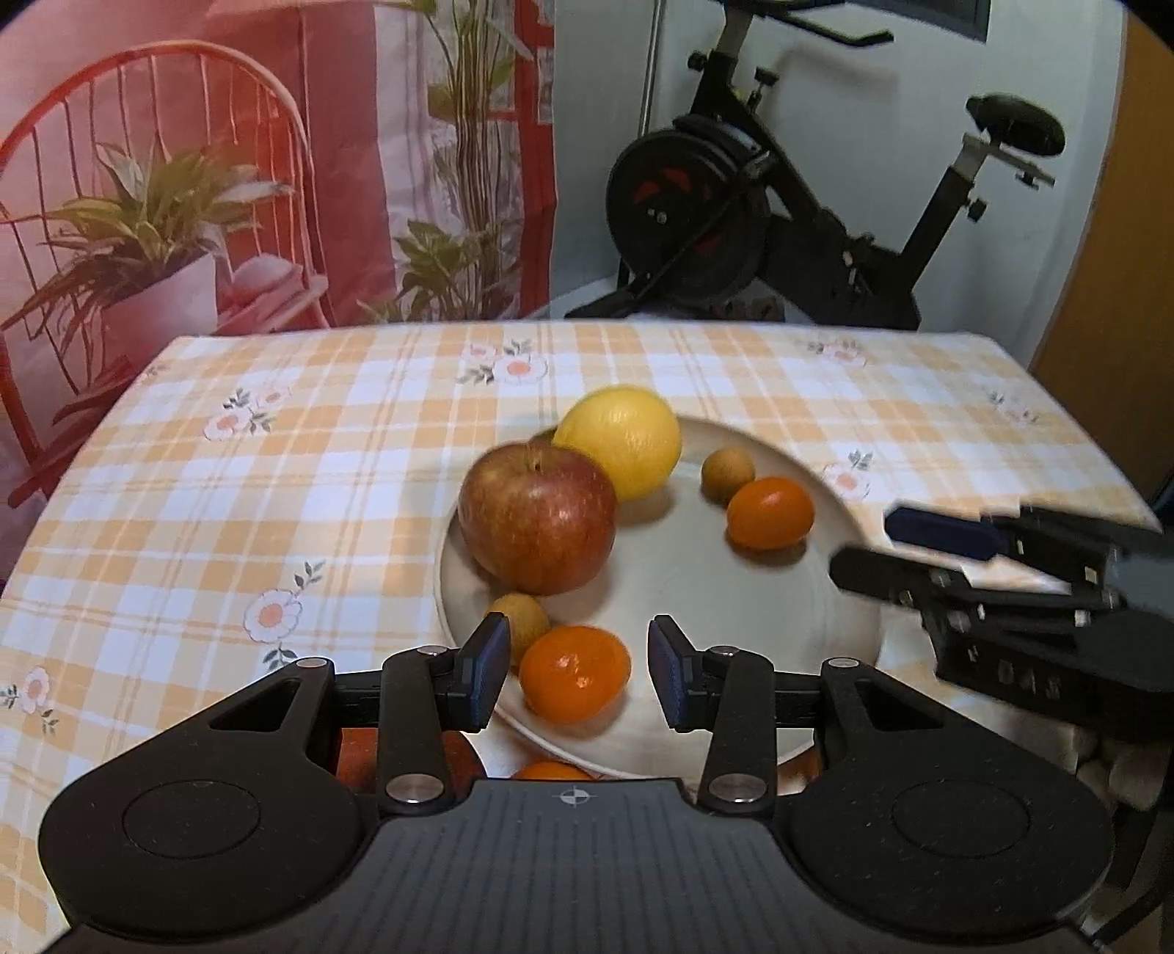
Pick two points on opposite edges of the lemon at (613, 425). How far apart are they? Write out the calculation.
Actual size ≈ 5.4 cm
Opposite edges: (582, 398), (670, 475)
Size in the image = √((670 − 582)² + (475 − 398)²) = 117 px
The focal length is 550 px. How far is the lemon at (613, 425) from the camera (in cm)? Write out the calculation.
Distance = focal length × actual size ÷ size in the image = 550 × 5.4 ÷ 117 = 25.4 cm
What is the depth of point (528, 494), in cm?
20.4
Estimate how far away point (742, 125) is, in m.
0.984
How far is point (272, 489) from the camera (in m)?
0.284
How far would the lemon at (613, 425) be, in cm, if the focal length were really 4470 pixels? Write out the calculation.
Distance = focal length × actual size ÷ size in the image = 4470 × 5.4 ÷ 117 = 206.3 cm
